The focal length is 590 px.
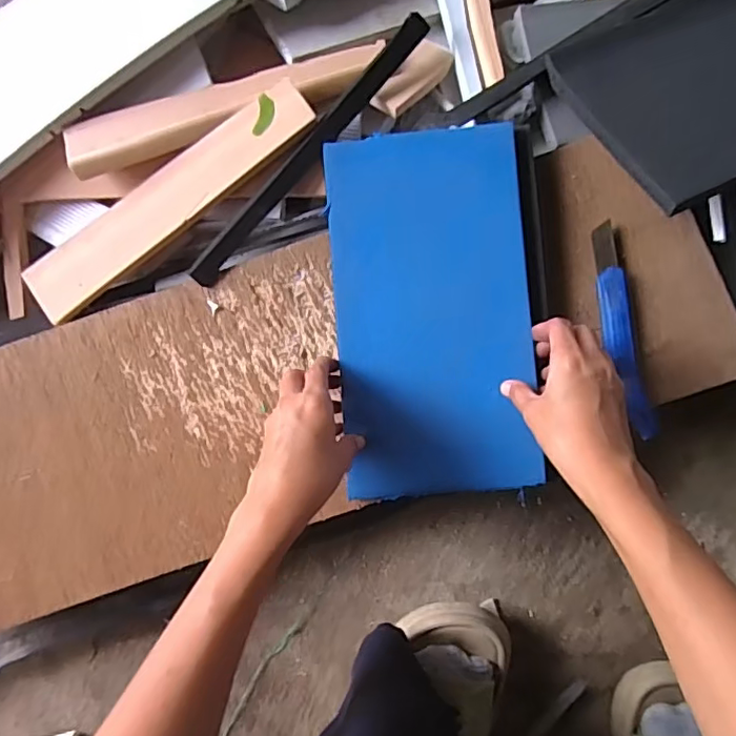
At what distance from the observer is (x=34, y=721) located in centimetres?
54.2

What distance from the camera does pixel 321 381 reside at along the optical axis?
0.418 m

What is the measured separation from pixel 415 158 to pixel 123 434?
33.1cm

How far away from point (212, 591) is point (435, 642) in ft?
0.842

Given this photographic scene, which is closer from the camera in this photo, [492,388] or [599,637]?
[492,388]

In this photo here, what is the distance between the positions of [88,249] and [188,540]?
26.4 cm

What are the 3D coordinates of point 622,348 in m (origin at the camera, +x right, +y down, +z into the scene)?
(0.201, -0.015, 0.467)

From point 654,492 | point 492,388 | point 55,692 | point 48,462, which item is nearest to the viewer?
point 654,492

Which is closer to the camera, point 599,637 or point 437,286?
point 437,286

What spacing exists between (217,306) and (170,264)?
6.9 centimetres

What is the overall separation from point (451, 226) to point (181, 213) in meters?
0.225

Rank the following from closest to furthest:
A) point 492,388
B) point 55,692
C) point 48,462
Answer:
1. point 492,388
2. point 48,462
3. point 55,692

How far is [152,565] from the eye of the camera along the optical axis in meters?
0.487

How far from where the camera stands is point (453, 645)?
19.69 inches

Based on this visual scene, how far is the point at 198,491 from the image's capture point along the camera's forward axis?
489mm

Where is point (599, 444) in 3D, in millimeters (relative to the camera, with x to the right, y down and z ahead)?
(140, 46, 358)

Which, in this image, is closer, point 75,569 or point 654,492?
point 654,492

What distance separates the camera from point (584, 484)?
0.353 m

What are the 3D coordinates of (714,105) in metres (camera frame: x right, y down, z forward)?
(0.288, -0.218, 0.492)

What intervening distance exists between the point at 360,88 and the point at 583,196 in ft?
0.682

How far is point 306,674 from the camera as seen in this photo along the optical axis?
53.9 cm

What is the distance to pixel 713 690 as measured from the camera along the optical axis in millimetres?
282

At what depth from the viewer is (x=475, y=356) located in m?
0.455
